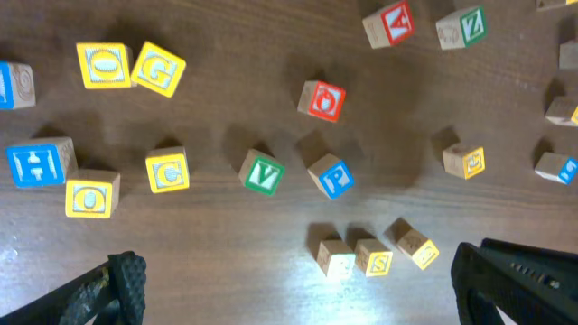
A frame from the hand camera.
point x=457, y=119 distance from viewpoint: 14 inches.
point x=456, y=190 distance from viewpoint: 15 inches.
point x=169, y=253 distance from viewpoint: 11 inches.
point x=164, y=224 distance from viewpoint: 11 inches.
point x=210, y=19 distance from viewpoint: 10 inches.
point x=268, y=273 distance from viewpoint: 13 inches.
